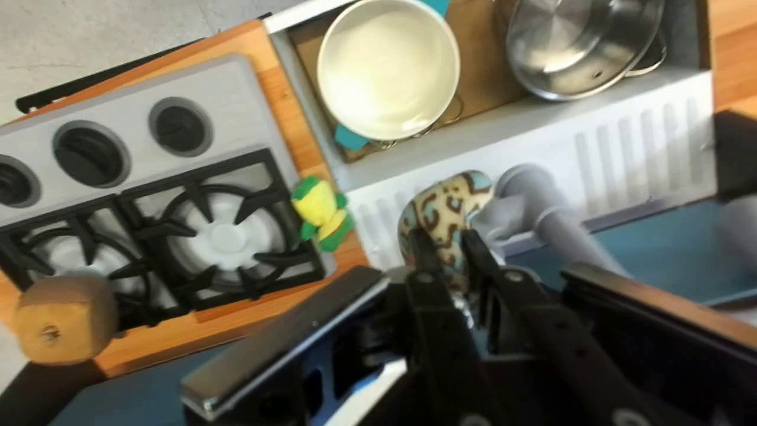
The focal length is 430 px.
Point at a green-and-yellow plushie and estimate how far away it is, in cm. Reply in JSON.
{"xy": [322, 213], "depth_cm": 37.2}
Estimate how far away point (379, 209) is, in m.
0.402
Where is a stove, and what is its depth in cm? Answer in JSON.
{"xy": [236, 89], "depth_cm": 32.9}
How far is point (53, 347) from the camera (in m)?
0.353
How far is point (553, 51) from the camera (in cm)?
41.8
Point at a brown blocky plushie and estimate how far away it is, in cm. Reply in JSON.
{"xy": [65, 320], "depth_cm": 34.9}
